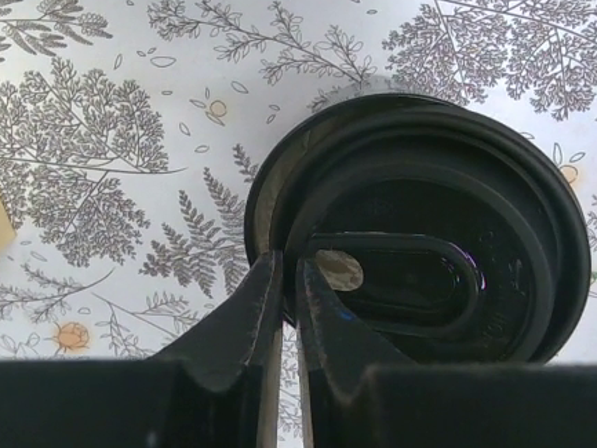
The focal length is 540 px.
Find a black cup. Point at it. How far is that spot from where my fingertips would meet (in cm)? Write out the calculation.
Where the fingertips would meet: pixel (288, 270), depth ~ 14.9 cm
Black cup: pixel (444, 228), depth ~ 14.7 cm
Ahead = object depth - fingertip depth = 14.7 - 14.9 = -0.2 cm
Right of the fingertips ~ 4.2 cm
Down from the fingertips ~ -1.2 cm
Straight-line distance = sqrt(ahead**2 + right**2 + down**2) = sqrt((-0.2)**2 + 4.2**2 + (-1.2)**2) = 4.4 cm
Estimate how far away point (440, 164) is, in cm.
13.8
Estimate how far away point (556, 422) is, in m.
0.031
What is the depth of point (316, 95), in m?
0.244
